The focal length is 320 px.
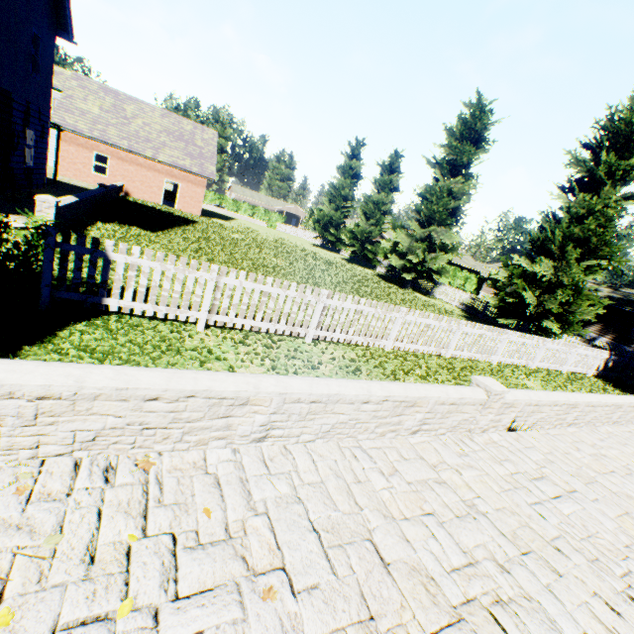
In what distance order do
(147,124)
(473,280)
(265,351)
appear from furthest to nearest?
(473,280)
(147,124)
(265,351)

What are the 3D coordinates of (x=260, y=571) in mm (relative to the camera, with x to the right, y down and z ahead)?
(-439, 1957, 2441)

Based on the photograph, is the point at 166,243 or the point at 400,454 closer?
the point at 400,454

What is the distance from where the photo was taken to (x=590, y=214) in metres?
14.2

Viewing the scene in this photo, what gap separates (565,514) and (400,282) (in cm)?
2488

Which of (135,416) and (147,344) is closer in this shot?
(135,416)

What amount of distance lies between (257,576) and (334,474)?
142 centimetres

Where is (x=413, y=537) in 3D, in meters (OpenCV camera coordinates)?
(0.97, 2.21, 3.18)

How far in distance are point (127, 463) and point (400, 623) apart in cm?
265

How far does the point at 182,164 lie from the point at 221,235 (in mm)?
10943

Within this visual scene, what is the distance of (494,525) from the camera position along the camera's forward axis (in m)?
3.68

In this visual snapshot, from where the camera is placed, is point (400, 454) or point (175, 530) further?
point (400, 454)

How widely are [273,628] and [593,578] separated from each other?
11.8 ft

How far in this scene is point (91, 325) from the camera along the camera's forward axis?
5.16m

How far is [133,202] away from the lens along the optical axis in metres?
22.0

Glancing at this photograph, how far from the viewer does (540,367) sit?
41.4ft

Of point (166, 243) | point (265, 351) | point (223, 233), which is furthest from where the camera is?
point (223, 233)

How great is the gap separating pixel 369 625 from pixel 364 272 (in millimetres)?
25383

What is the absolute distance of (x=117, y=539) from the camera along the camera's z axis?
2.34m

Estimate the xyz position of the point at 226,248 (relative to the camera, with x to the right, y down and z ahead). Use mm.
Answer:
(-4597, -3492, 16078)

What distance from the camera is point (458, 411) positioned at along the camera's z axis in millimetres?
5156

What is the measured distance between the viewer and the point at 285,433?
3.79m

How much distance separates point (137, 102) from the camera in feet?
89.5
